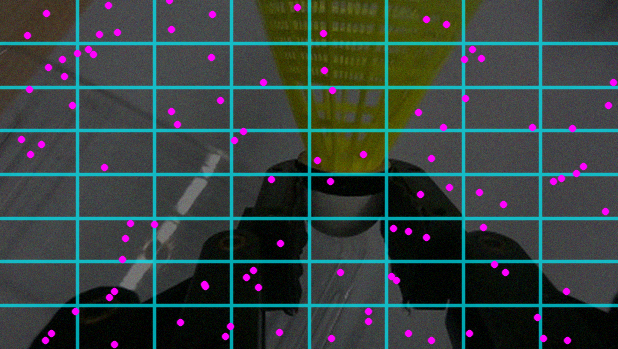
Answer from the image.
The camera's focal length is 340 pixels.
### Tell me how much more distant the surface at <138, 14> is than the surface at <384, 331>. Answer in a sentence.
With the surface at <384, 331> set to zero depth, the surface at <138, 14> sits at 1.9 in.

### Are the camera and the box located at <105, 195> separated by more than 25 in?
Nope

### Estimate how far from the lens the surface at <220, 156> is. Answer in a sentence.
In this image, the depth of the surface at <220, 156> is roughly 10.8 in.

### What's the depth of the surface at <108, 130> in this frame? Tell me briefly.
The camera depth at the surface at <108, 130> is 10.8 in.

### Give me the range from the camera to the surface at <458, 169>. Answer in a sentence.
From where the picture was taken, the surface at <458, 169> is about 10.9 in away.

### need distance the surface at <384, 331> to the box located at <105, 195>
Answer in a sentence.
The Euclidean distance from the surface at <384, 331> to the box located at <105, 195> measures 9.4 in.

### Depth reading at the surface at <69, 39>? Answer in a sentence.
The surface at <69, 39> appears at a camera distance of 11.4 in.

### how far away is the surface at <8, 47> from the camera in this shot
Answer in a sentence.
The surface at <8, 47> has a depth from the camera of 11.4 in.

